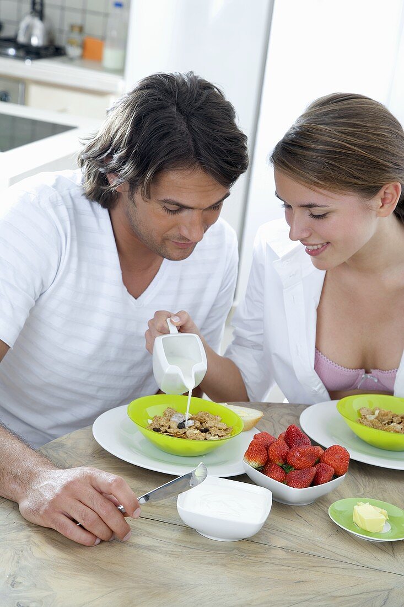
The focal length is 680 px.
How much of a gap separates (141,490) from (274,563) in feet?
0.78

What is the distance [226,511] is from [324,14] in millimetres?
2491

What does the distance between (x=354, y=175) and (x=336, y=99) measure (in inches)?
7.5

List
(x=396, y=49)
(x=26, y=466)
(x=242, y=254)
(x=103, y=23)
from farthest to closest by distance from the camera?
1. (x=103, y=23)
2. (x=242, y=254)
3. (x=396, y=49)
4. (x=26, y=466)

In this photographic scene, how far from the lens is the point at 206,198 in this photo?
1394mm

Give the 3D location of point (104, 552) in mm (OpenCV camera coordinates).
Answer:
(-131, 334, 915)

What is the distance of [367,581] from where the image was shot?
0.92 m

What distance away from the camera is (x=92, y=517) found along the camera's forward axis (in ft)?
3.03

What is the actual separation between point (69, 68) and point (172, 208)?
289 centimetres

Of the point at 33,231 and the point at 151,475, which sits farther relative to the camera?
the point at 33,231

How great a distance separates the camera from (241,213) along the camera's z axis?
3.48 metres

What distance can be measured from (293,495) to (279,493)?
0.02 metres

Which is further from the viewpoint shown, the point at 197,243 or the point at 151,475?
the point at 197,243

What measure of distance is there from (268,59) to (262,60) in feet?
0.40

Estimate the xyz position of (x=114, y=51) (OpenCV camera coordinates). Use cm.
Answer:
(-55, -157, 423)

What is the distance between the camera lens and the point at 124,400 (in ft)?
5.40

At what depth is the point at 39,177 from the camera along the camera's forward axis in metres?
1.52

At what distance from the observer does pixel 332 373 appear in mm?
1599

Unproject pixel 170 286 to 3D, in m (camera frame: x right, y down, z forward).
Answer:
(-0.08, -0.04, 1.62)

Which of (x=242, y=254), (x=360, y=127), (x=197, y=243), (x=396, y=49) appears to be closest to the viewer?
(x=360, y=127)

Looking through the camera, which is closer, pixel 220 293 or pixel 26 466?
pixel 26 466

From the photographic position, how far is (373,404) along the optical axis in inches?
54.0

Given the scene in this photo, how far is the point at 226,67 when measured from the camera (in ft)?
10.6
